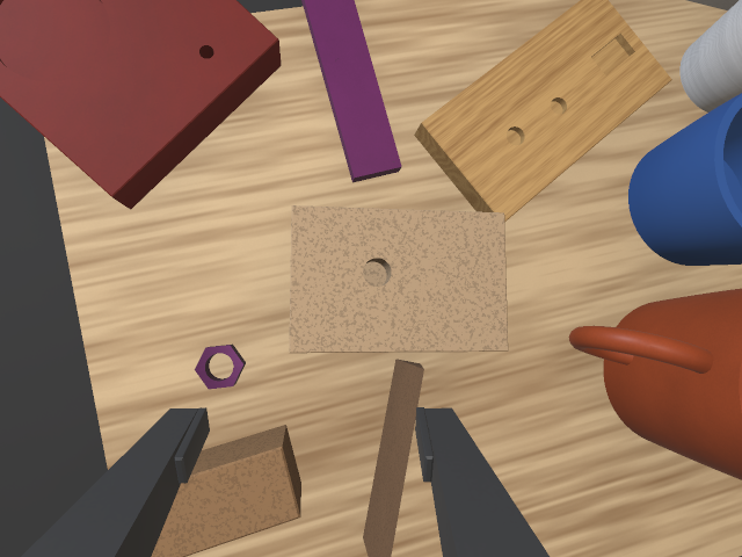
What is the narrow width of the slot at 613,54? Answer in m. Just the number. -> 0.013
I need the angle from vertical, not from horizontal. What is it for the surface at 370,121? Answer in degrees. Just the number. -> 90
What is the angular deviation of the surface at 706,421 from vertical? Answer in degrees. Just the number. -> 2
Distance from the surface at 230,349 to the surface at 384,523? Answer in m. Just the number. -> 0.102
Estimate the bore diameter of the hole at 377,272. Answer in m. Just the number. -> 0.013
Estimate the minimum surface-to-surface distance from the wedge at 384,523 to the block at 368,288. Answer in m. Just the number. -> 0.005
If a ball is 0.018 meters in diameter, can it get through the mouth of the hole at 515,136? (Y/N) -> N
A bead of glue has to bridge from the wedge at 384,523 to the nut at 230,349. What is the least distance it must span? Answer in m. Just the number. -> 0.073
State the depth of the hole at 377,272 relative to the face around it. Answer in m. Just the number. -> 0.013
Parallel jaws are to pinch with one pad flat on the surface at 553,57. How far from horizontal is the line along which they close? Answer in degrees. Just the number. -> 90
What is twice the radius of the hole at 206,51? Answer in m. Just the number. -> 0.007
